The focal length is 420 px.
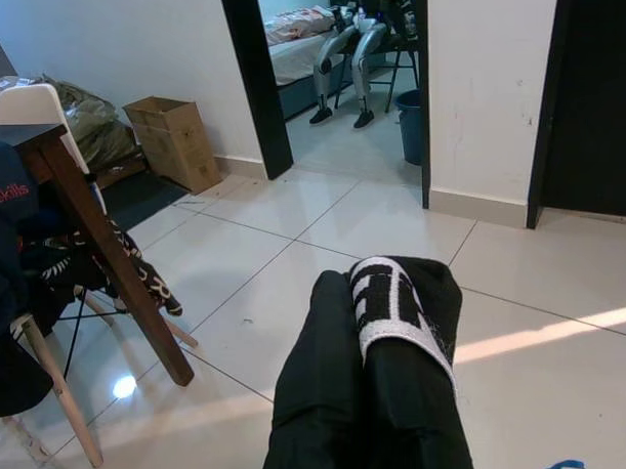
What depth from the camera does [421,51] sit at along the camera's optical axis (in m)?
1.21

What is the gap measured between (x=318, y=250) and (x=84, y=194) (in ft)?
2.60

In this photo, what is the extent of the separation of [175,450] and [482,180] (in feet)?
3.71

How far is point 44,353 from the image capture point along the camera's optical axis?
0.86 meters

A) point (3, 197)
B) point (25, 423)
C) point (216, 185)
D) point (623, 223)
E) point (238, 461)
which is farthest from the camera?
point (216, 185)

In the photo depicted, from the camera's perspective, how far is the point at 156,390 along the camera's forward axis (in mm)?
1054

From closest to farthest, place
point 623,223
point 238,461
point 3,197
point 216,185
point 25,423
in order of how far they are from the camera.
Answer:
1. point 3,197
2. point 238,461
3. point 25,423
4. point 623,223
5. point 216,185

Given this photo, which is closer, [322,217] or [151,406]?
[151,406]

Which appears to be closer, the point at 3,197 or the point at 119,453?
the point at 3,197

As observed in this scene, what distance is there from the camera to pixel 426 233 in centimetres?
138.0

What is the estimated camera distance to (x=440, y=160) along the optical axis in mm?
1359

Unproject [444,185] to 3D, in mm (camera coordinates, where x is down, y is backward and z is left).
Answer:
(-164, -1401, -445)

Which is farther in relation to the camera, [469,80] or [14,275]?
[469,80]

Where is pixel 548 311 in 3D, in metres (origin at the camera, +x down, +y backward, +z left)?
(0.198, -1.050, -0.603)

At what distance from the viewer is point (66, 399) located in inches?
34.45

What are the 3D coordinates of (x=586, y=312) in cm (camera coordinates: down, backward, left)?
(19.7, -103.0, -68.9)

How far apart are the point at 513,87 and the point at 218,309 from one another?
105.0cm

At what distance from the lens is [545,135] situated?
1.14 meters

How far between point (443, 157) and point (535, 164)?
10.77 inches

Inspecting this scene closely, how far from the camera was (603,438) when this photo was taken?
797 mm

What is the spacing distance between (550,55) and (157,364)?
1296mm

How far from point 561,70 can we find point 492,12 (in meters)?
0.25

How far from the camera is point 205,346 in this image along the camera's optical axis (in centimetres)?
114.7
